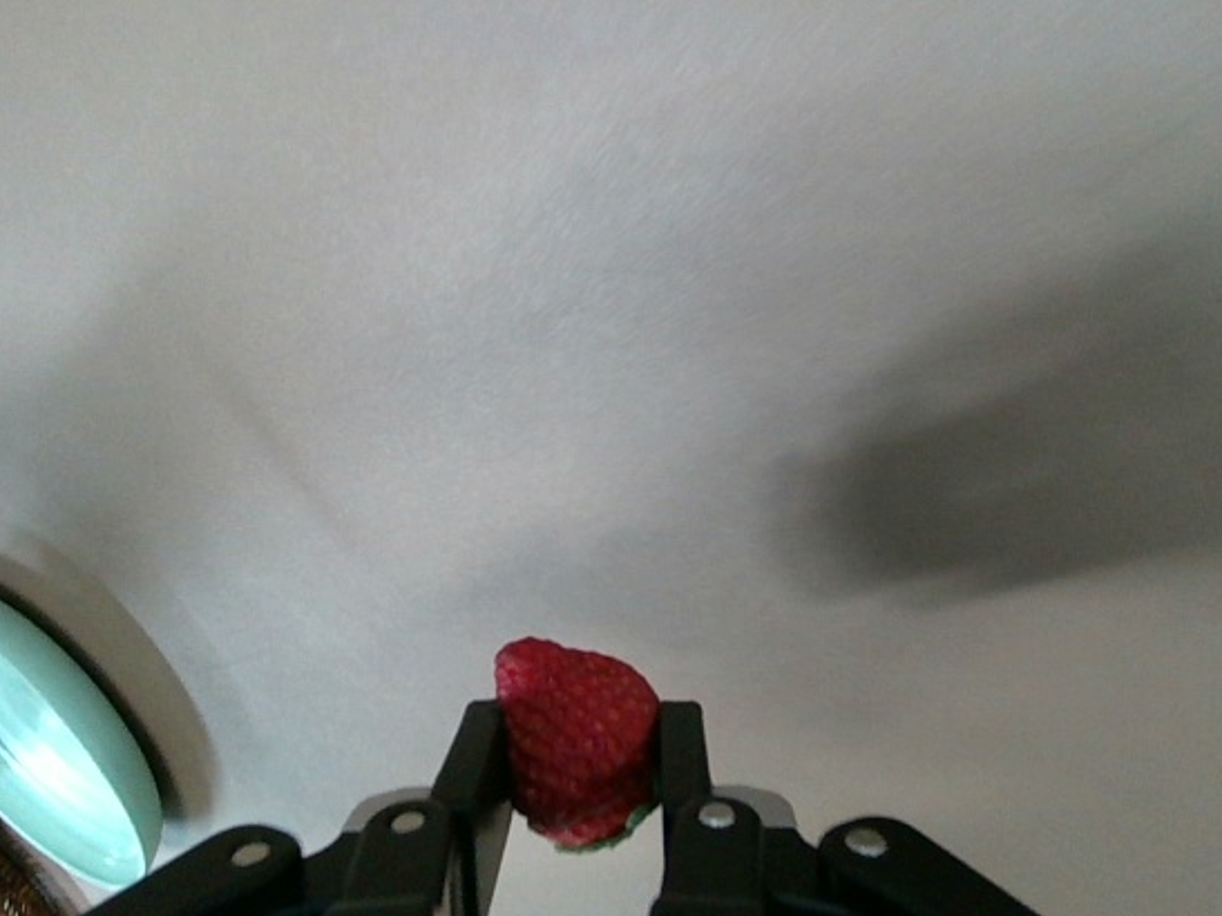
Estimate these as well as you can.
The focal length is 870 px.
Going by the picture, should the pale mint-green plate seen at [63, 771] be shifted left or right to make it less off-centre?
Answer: Right
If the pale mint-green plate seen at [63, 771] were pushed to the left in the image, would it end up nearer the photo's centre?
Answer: No
